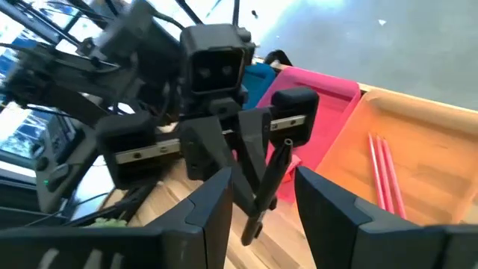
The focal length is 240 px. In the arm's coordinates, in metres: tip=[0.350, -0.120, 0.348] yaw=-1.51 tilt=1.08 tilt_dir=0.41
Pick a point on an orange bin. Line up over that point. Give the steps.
Orange bin: at (427, 128)
Where the gripper would land: (382, 265)
Offset right in the image ≈ 0.130 m
Offset up in the image ≈ 0.194 m
Image right, in the arm's axes = (cos(yaw), sin(yaw)) = (cos(-1.51), sin(-1.51)) = (0.061, -0.998)
Image up, in the arm's axes = (-sin(yaw), cos(yaw)) = (0.998, 0.061)
Move = offset right × image right + offset up × image up = 0.130 × (0.061, -0.998) + 0.194 × (0.998, 0.061) = (0.202, -0.118) m
Goal = tip + move = (0.350, -0.120) + (0.202, -0.118) = (0.552, -0.238) m
Length of the move = √(0.202² + (-0.118)²) = 0.234 m
Already lined up (within 0.02 m)? 0.234 ≥ 0.02, so no
